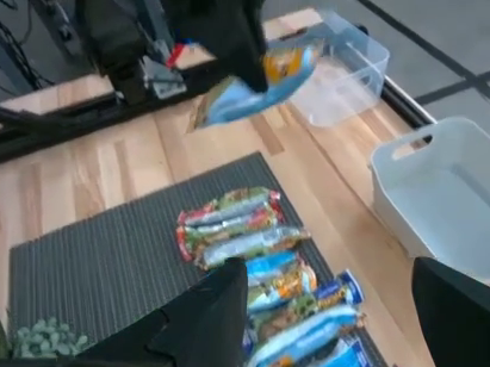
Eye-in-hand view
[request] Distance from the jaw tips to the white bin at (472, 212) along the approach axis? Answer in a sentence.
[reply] The white bin at (472, 212) is 34.6 cm ahead.
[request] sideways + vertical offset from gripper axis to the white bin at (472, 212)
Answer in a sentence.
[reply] It's 19.8 cm to the right and 11.3 cm down.
